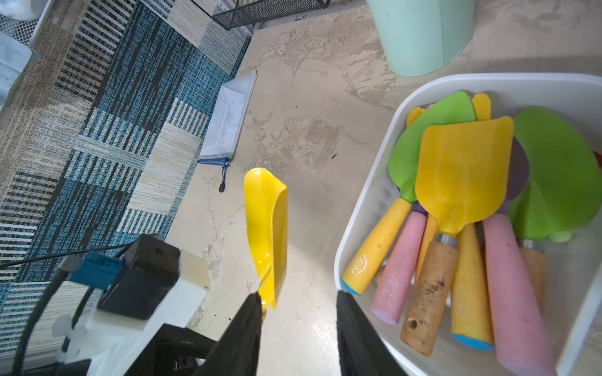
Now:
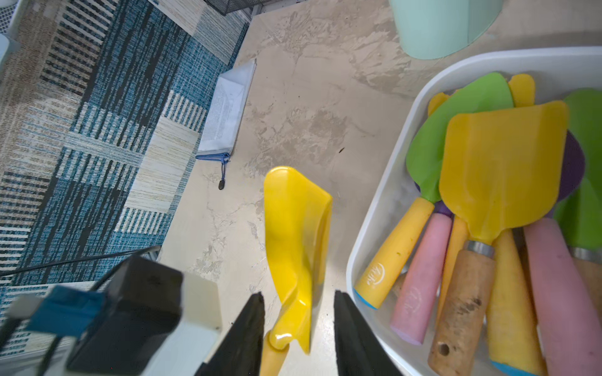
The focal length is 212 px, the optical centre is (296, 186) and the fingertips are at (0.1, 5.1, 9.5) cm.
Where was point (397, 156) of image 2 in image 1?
[379, 161]
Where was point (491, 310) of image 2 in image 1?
[454, 291]
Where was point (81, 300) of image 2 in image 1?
[107, 262]
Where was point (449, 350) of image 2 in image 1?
[417, 324]
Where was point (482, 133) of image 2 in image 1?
[450, 142]
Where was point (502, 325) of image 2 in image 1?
[462, 303]
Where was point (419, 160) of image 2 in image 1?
[399, 165]
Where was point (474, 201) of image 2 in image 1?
[444, 201]
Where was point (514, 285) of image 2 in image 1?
[473, 270]
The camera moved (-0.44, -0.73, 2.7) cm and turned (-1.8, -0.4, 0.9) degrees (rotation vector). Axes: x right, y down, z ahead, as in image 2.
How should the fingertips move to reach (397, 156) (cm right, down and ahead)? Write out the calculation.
Match in image 1: (379, 161)
Lens distortion: small
Without the rotation = (379, 161) rotated by (1.8, 0.4, -0.9) degrees = (381, 153)
Shift in x = 381 - 397 = -16 px
Pixels from centre = 381 - 296 = 85 px
Depth = (focal length * move right - pixels from centre * move ahead) / shift = (212 * (-0.44) - 85 * 2.7) / (-16) = (-93.28 - 229.5) / (-16) = -322.78 / (-16) = 20.2 cm
Right of the camera: about 9.6 cm
Down from the camera: about -2.7 cm
Offset = (right, down, depth) - fingertips = (9.6, -2.7, 20.2) - (0.1, 5.1, 9.5) = (9.5, -7.8, 10.7) cm
If I closed now, would that point be between the fingertips? no
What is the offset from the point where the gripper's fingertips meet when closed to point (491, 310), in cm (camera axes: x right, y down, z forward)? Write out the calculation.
Match in image 1: (454, 291)
Lens distortion: small
Without the rotation = (454, 291) rotated by (1.8, 0.4, -0.9) degrees = (456, 281)
Shift in x = 456 - 491 = -35 px
Pixels from centre = 456 - 296 = 160 px
Depth = (focal length * move right - pixels from centre * move ahead) / shift = (212 * (-0.44) - 160 * 2.7) / (-35) = (-93.28 - 432) / (-35) = -525.28 / (-35) = 15.0 cm
Right of the camera: about 13.8 cm
Down from the camera: about 8.2 cm
Offset = (right, down, depth) - fingertips = (13.8, 8.2, 15.0) - (0.1, 5.1, 9.5) = (13.7, 3.1, 5.5) cm
If I closed now, would that point be between the fingertips? no
